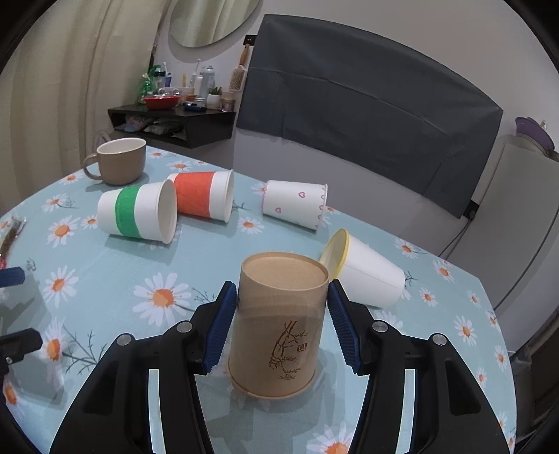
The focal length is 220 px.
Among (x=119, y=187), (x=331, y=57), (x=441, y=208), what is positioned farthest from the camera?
(x=441, y=208)

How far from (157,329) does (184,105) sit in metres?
1.02

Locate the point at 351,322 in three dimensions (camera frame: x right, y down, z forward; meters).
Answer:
(0.031, 0.039, 0.082)

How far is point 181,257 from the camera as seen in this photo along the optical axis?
229mm

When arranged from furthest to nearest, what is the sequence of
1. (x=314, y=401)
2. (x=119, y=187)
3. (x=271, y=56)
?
(x=271, y=56) → (x=119, y=187) → (x=314, y=401)

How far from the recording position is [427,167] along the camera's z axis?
0.74 m

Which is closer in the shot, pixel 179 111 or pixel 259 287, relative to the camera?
pixel 259 287

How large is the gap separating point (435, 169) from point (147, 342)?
1.03 meters

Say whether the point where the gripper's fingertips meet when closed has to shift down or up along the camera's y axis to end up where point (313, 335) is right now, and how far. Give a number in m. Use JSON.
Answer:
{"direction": "down", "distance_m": 0.022}

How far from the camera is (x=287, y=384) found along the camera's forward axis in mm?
116

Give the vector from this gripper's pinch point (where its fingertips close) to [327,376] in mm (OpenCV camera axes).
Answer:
(42, 93, 27)

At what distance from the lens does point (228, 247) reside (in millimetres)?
264

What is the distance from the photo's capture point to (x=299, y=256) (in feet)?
0.43

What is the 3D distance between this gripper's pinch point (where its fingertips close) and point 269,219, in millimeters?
218

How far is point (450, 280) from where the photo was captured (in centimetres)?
33.3

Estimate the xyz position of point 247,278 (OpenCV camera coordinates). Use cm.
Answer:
(-1.6, 2.4, 10.8)

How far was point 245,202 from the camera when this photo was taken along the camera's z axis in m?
0.36

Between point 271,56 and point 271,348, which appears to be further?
point 271,56

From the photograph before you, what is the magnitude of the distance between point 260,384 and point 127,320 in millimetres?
130

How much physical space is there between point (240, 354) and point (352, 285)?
0.13 meters

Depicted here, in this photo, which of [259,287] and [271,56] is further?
[271,56]

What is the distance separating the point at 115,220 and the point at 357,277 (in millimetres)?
268

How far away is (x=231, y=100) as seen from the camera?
860mm

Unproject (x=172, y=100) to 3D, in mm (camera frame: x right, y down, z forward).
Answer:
(-476, -590, 739)

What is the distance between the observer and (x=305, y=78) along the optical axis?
29.16 inches

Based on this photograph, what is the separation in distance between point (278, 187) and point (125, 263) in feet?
0.77

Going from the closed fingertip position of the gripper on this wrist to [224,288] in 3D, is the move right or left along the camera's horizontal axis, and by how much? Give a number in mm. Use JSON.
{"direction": "left", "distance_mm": 30}
